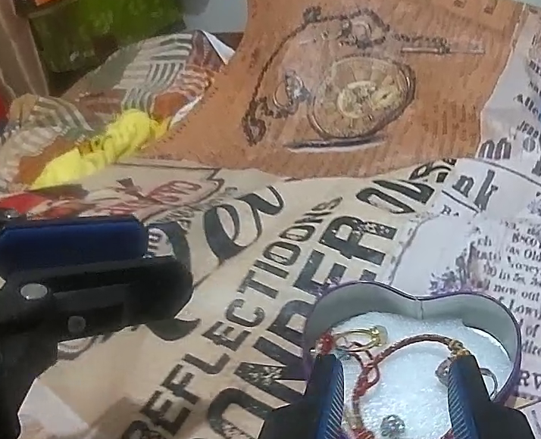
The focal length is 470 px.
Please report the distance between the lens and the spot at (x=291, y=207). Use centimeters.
36.0 centimeters
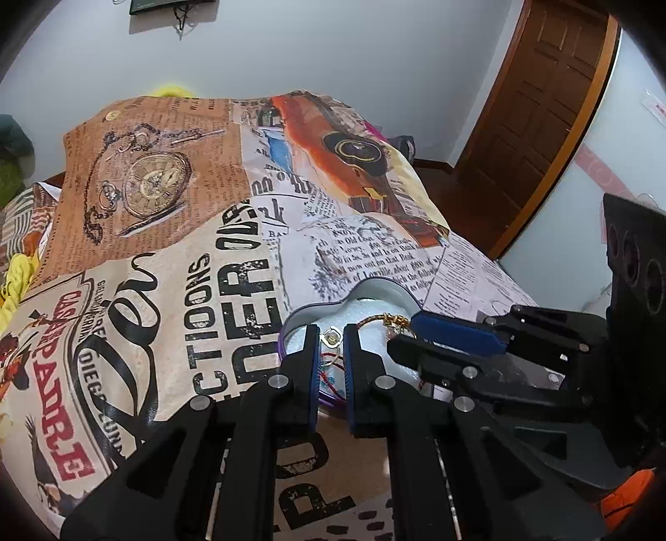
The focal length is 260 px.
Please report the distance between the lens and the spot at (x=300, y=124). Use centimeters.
53.9 centimeters
